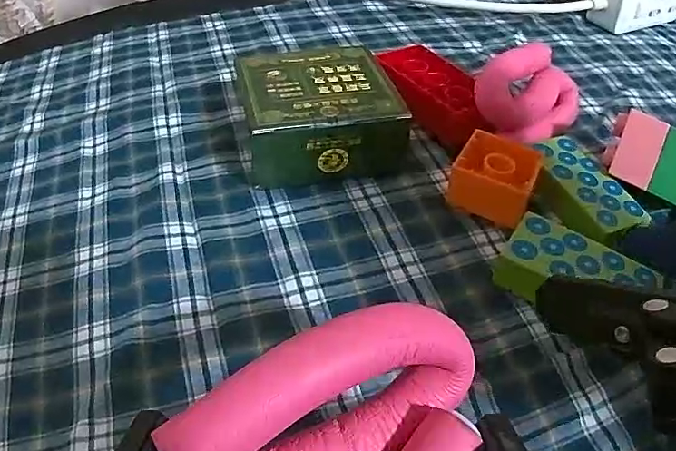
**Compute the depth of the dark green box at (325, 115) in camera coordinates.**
Estimated at 8.5 in.

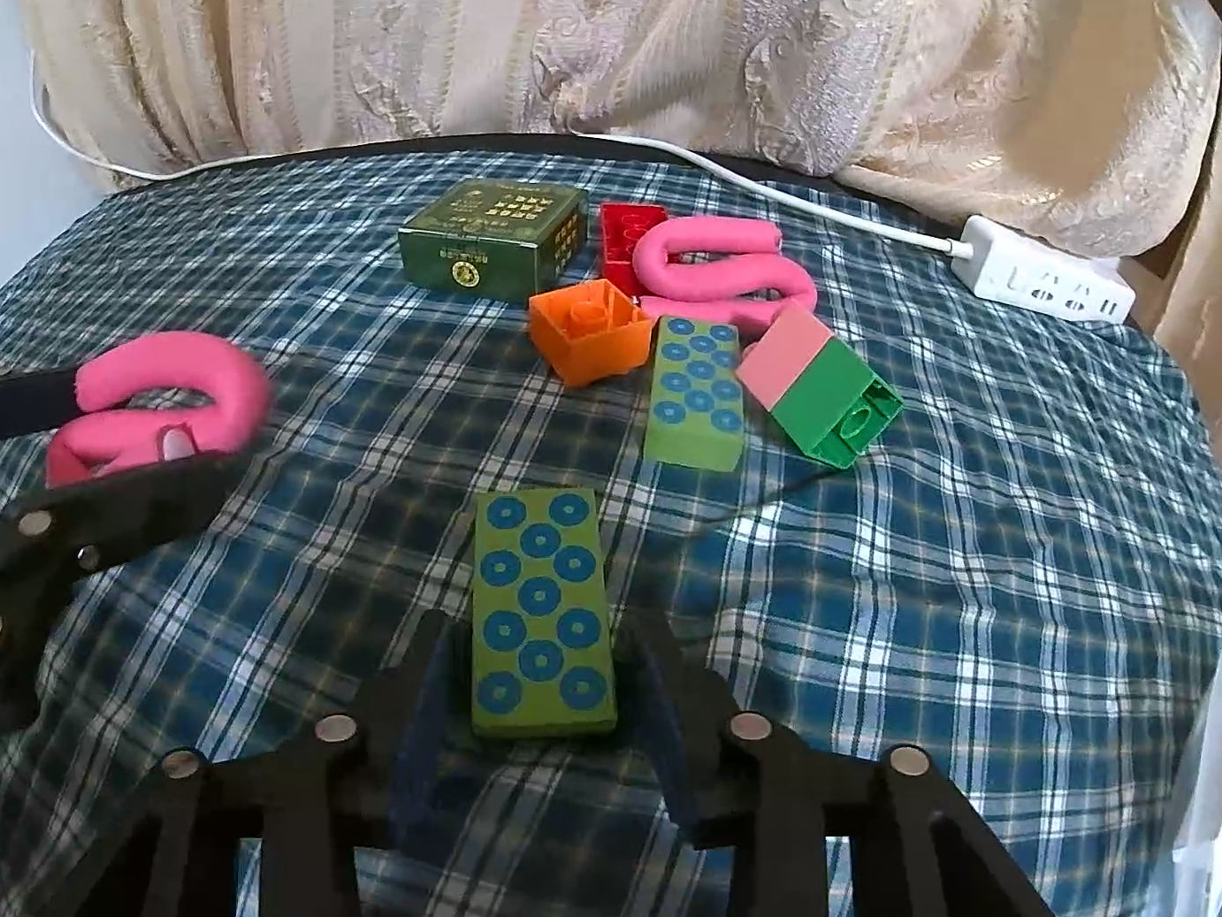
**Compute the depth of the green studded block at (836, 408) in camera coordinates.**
Estimated at 5.3 in.

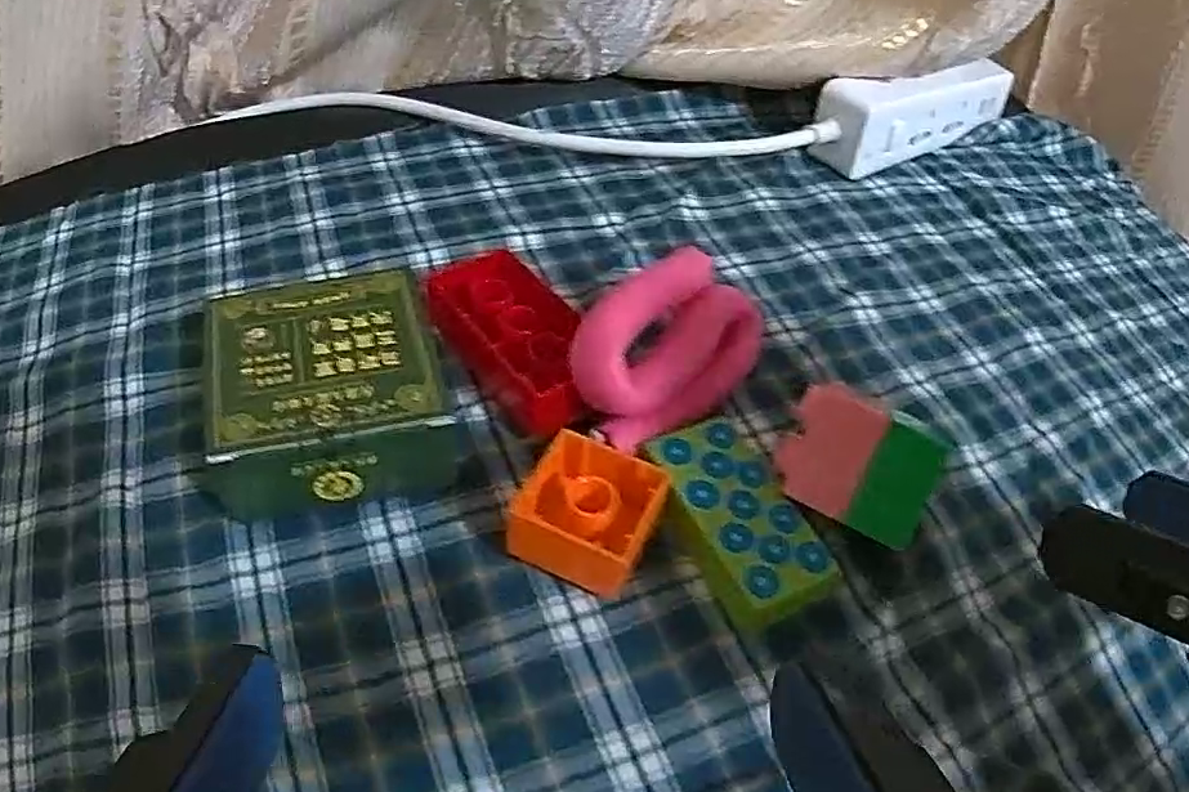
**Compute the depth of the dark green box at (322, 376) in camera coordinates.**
Estimated at 8.2 in.

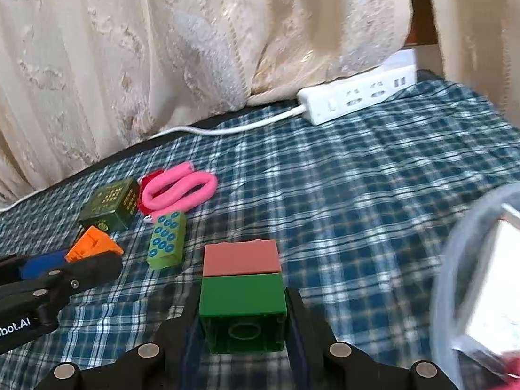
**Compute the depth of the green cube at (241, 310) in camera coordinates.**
Estimated at 3.9 in.

